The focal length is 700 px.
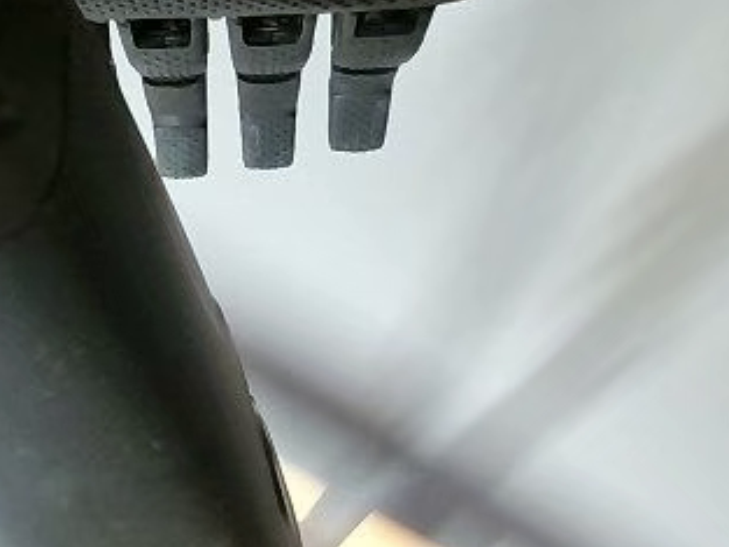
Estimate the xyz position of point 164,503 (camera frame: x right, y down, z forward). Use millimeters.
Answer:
(-22, 25, 74)

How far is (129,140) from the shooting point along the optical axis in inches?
2.41

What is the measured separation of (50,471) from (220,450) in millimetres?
19

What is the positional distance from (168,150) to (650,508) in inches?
20.12

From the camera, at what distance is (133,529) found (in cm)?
7.4

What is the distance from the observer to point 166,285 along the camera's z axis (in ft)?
0.218

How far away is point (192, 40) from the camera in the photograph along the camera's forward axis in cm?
12.3

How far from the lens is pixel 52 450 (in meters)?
0.064

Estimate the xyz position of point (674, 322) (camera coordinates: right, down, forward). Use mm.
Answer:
(207, 35, 543)

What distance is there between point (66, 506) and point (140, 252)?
0.029 meters

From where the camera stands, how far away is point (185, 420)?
0.233ft

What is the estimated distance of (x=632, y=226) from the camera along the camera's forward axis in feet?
1.690

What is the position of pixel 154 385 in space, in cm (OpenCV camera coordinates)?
(-2.0, 1.1, 6.6)

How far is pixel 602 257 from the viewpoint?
1.674 ft

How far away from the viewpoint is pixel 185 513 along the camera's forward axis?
7.7 cm
